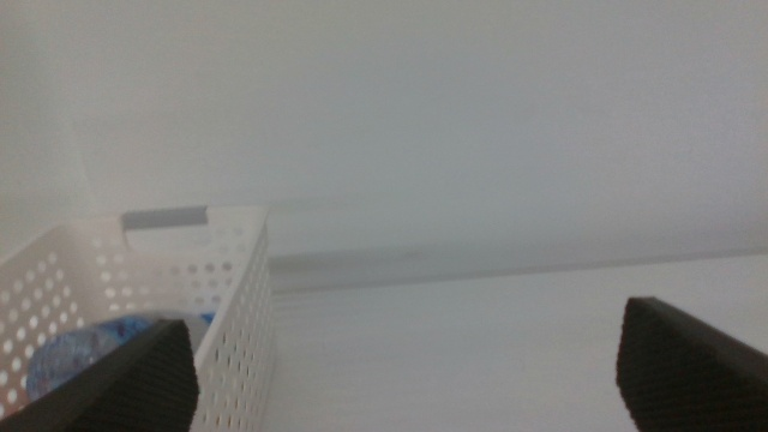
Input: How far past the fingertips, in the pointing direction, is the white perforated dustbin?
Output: About 32.8 centimeters
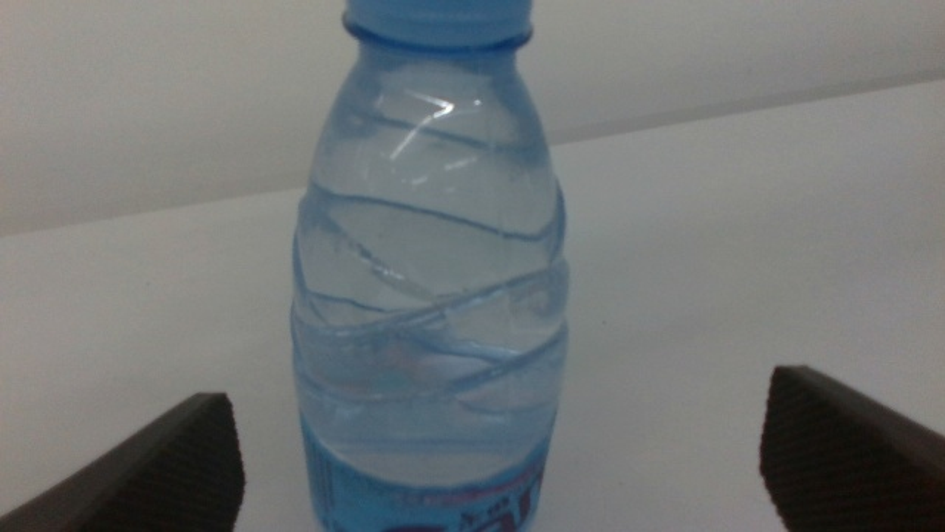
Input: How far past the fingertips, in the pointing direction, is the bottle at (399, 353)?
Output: About 14.1 centimeters
